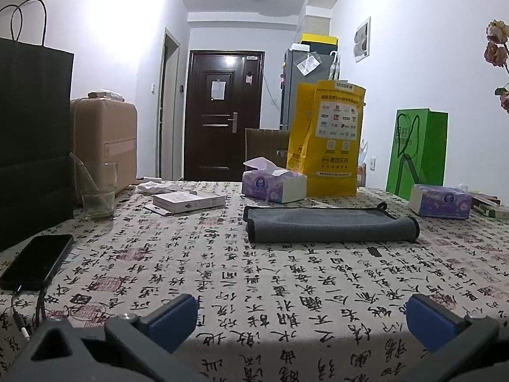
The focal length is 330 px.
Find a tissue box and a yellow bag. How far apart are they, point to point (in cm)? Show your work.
Tissue box: at (274, 185), depth: about 73.9 cm
Yellow bag: at (327, 139), depth: about 80.5 cm
Offset in the image plane: about 17.5 cm
Depth offset = 80.5 - 73.9 = 6.6 cm
Total distance = sqrt(offset in the image plane^2 + depth offset^2) = sqrt(17.5^2 + 6.6^2) = 18.7 cm
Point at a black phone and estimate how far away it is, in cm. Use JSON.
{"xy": [37, 262], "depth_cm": 30.7}
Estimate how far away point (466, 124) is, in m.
1.221
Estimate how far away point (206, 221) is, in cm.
56.8
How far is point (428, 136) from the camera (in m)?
0.837
